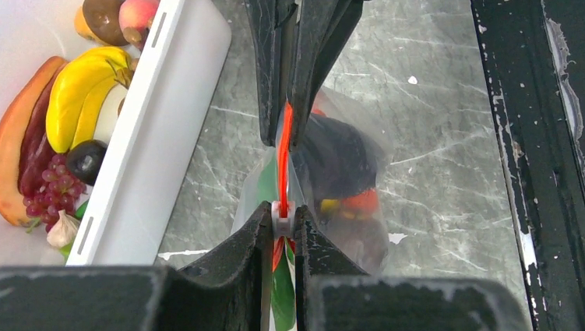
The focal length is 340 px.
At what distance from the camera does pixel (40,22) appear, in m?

The camera is 0.49 m from pixel (40,22).

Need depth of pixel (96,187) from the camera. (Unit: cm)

Its depth is about 32 cm.

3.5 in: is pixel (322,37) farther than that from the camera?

Yes.

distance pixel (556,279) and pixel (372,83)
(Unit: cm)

Approximately 27 cm.

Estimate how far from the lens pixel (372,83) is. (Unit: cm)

Its depth is about 39 cm.

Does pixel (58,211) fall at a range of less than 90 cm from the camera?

Yes.

